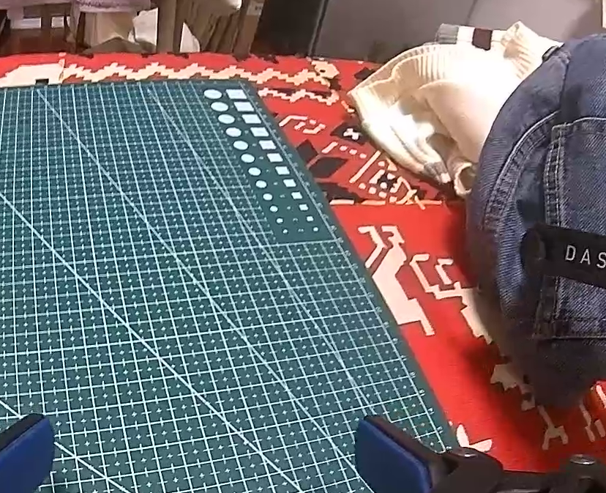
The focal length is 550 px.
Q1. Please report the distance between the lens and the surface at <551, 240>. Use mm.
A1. About 231 mm.

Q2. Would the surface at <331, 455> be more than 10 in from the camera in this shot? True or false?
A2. False.

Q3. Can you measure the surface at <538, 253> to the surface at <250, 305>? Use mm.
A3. Looks like 139 mm.

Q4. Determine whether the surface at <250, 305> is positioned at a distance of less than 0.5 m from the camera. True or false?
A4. True.

